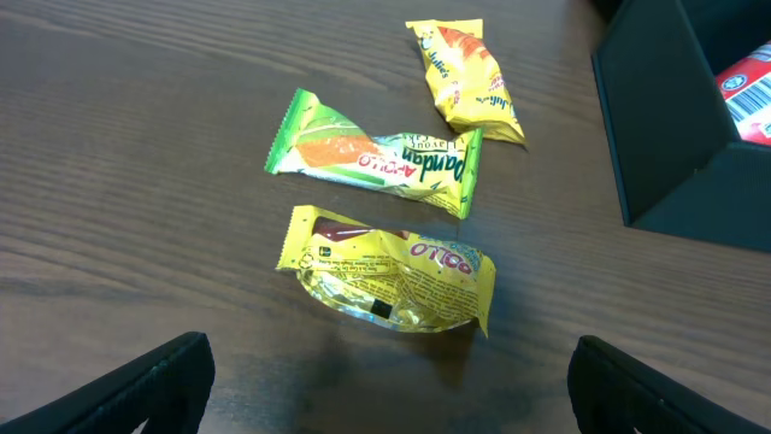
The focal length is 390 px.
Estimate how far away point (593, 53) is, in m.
0.341
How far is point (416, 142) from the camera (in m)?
0.228
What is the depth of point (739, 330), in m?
0.213
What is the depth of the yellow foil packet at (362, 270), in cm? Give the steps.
Real span ≈ 10.3 cm
Edge pixels: (282, 250), (490, 302)
Apparent span = sqrt((490 - 282)^2 + (302 - 250)^2) = 214 px
Depth = focal length * real span / apparent span = 390 * 10.3 / 214 = 18.8 cm
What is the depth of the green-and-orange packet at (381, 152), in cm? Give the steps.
Real span ≈ 12.0 cm
Edge pixels: (279, 128), (476, 175)
Apparent span = sqrt((476 - 279)^2 + (175 - 128)^2) = 203 px
Depth = focal length * real span / apparent span = 390 * 12.0 / 203 = 23.1 cm
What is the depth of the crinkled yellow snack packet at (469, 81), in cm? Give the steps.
Real span ≈ 4.8 cm
Edge pixels: (433, 95), (500, 70)
Apparent span = sqrt((500 - 433)^2 + (95 - 70)^2) = 72 px
Depth = focal length * real span / apparent span = 390 * 4.8 / 72 = 26.0 cm
